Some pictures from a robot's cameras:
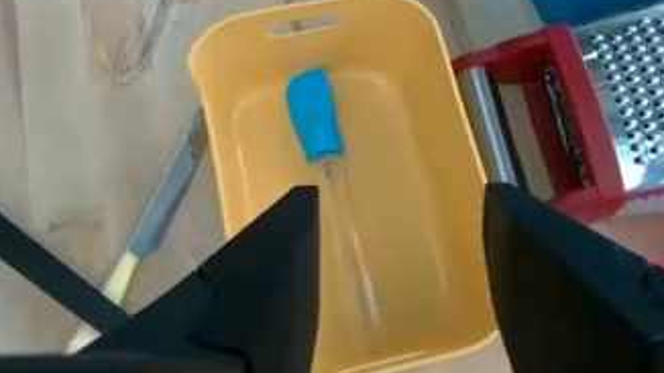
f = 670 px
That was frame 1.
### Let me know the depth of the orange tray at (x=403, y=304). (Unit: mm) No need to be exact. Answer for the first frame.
394mm.

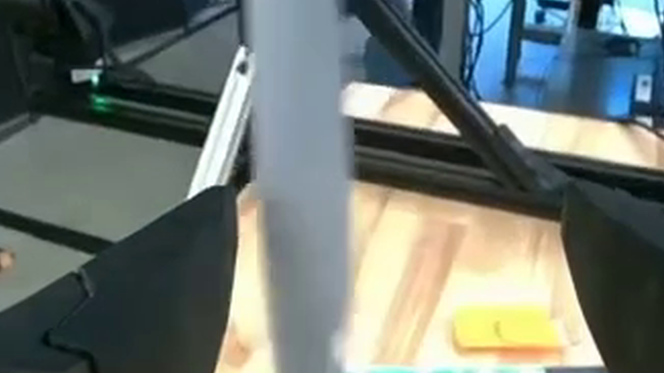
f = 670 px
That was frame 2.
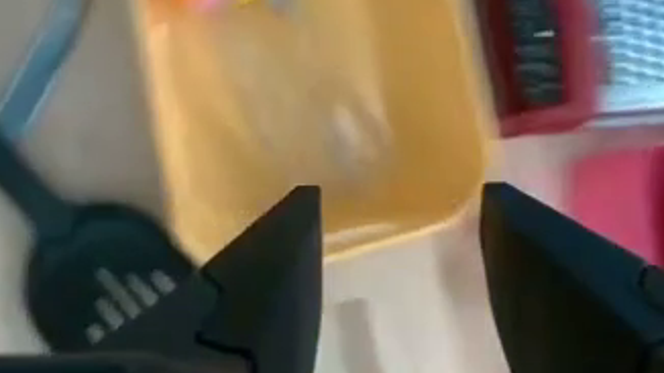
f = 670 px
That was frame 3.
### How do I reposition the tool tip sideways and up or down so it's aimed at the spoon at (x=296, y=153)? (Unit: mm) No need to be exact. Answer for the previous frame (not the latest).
Left 19mm, up 13mm.

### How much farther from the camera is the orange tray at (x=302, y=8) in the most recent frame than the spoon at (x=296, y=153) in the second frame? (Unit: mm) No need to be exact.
252mm.

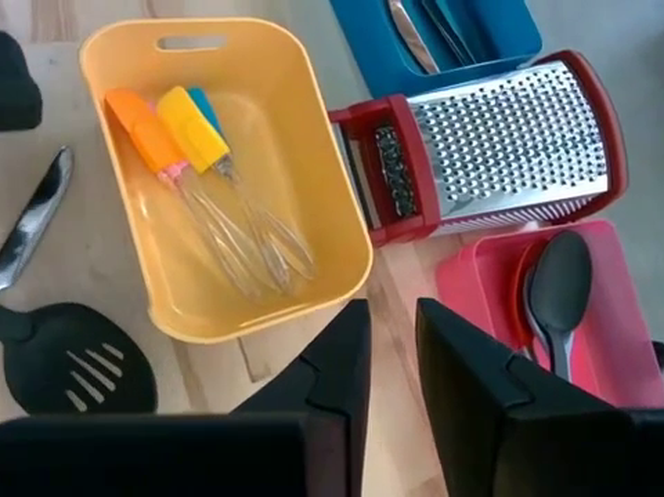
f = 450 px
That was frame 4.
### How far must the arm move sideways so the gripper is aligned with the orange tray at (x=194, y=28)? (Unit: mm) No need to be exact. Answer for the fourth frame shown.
Left 119mm.

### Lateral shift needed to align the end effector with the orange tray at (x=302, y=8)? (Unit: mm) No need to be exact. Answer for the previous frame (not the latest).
Left 38mm.

